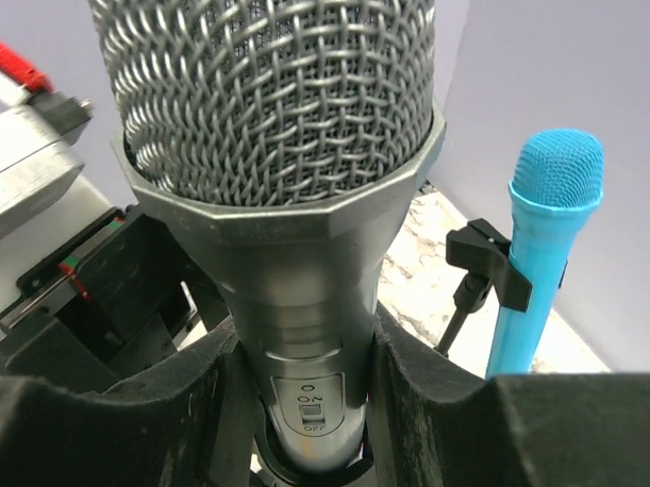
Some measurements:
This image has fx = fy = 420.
How far do you reckon the point at (x=26, y=301) is from the point at (x=517, y=66) in centimetres? Roughly is fine. approximately 63cm
Please identify which of the point at (x=402, y=127) and the point at (x=313, y=331) is nearest the camera. the point at (x=402, y=127)
What's the distance between the point at (x=259, y=247) and the point at (x=313, y=331) in centimetres? Roughly is fine. approximately 3cm
What is the distance between the camera and the point at (x=184, y=164) in centimetres? Roughly is fine. approximately 6cm
